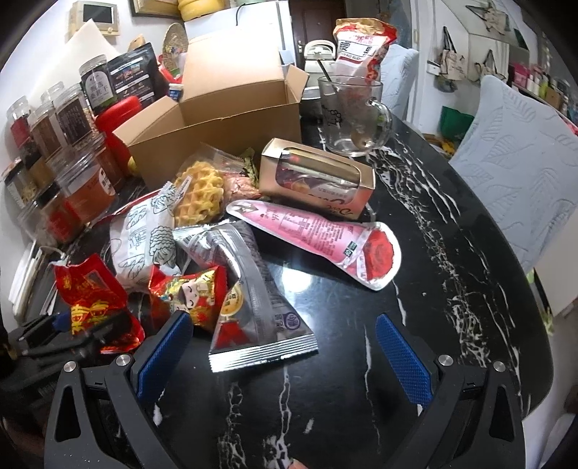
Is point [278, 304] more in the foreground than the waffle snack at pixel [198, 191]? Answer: Yes
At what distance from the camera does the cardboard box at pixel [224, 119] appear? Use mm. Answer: 215 mm
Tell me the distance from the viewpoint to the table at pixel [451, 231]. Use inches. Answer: 7 in
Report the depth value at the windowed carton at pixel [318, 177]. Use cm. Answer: 19 cm
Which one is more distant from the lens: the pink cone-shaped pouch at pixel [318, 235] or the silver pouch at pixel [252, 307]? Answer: The pink cone-shaped pouch
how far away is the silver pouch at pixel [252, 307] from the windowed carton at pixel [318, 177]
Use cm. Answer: 12 cm
